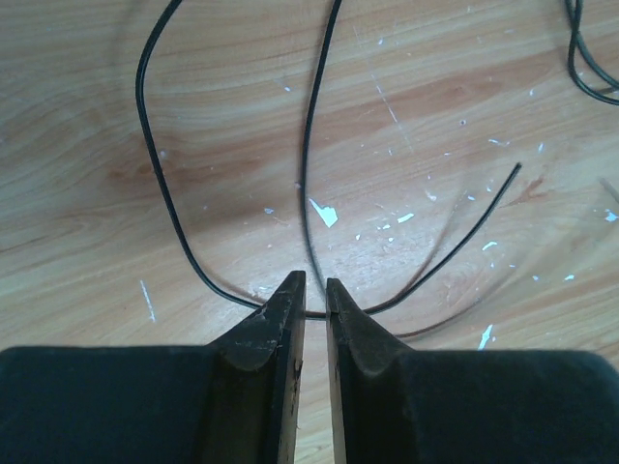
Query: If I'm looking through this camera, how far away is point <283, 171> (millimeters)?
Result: It's roughly 172 mm from the lens.
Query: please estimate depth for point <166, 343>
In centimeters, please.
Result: Somewhere near 18.6 cm.
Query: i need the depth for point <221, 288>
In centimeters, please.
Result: Its depth is about 18.4 cm.
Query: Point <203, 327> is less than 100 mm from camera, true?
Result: no
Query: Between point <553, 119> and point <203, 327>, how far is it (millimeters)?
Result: Looks like 210 mm.
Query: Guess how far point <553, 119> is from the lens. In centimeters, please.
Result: Around 19.5 cm.
